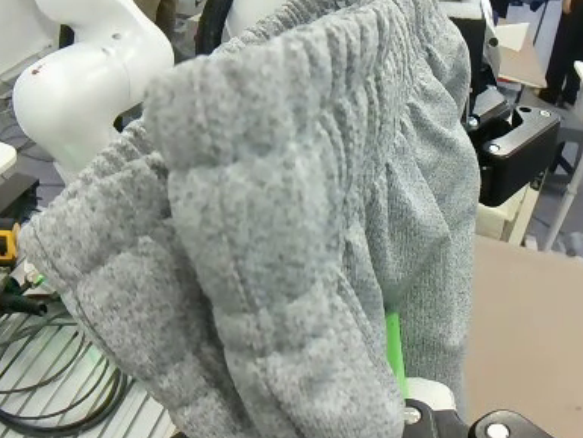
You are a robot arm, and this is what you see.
Is the surface at x=87, y=394 or the surface at x=67, y=250 the nearer one? Answer in a sentence.
That's the surface at x=67, y=250.
What is the depth value of the surface at x=12, y=403? Answer in a sentence.
It's about 0.642 metres away.
What's the distance from my viewpoint to the surface at x=88, y=361? Answer in a sentence.
I'd estimate 0.717 metres.
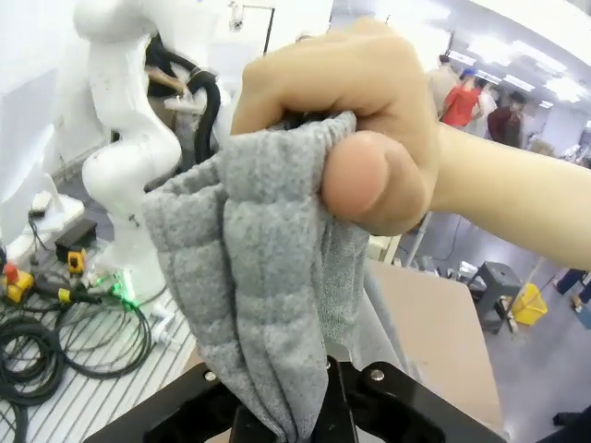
Is the surface at x=41, y=212 or the surface at x=69, y=353 the nearer one? Answer in a sentence.
That's the surface at x=69, y=353.
What is the depth value of the surface at x=518, y=266? Answer in a sentence.
It's about 2.632 metres away.
What's the distance from my viewpoint to the surface at x=293, y=379? Answer in a sentence.
I'd estimate 0.071 metres.
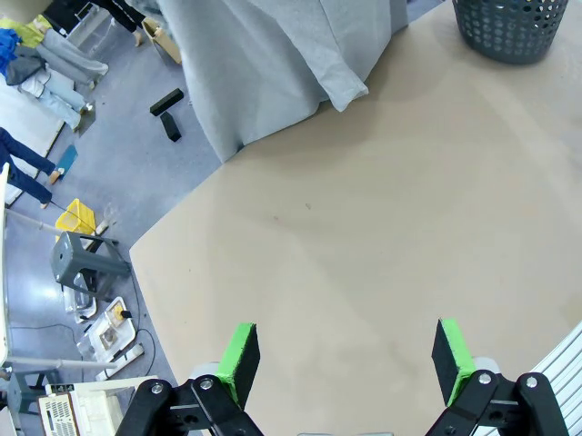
Is the surface at x=155, y=303 or the surface at x=52, y=244 the nearer one? Answer in a sentence.
That's the surface at x=155, y=303.
What is the depth value of the surface at x=540, y=25? Answer in a sentence.
It's about 0.335 metres away.
What's the distance from my viewpoint to the surface at x=559, y=180? Answer in a sentence.
I'd estimate 0.366 metres.
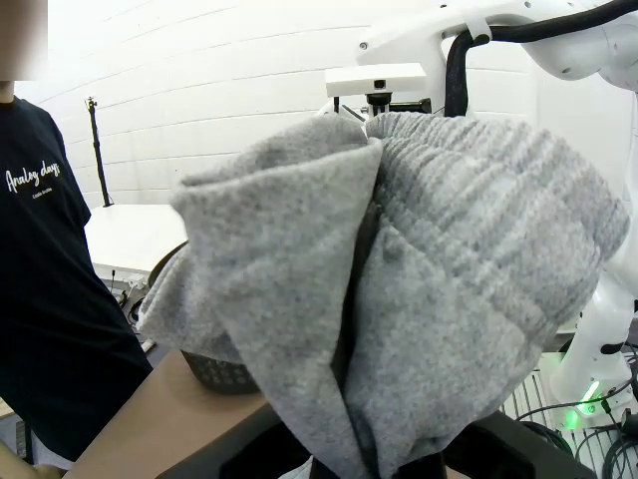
Is the surface at x=432, y=379 or the surface at x=109, y=219 the nearer one? Answer in a sentence.
That's the surface at x=432, y=379.
What is the depth value of the surface at x=65, y=405? Answer in a sentence.
It's about 0.397 metres away.
What's the distance from my viewpoint to the surface at x=493, y=178? Answer in a sentence.
I'd estimate 0.063 metres.
